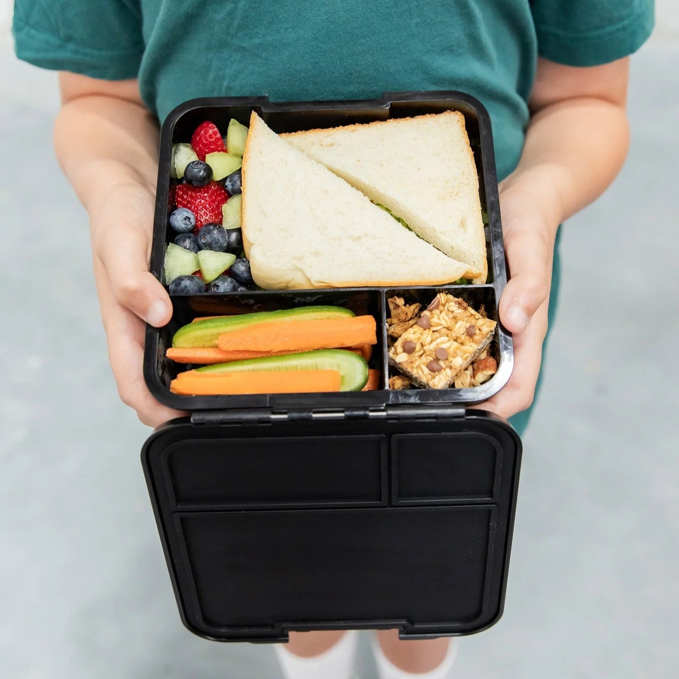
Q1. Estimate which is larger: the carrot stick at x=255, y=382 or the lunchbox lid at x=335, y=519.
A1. The lunchbox lid.

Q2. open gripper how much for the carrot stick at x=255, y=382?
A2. 10 mm.

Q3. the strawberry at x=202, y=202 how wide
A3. 28 mm.

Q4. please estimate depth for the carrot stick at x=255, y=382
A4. 496 mm.

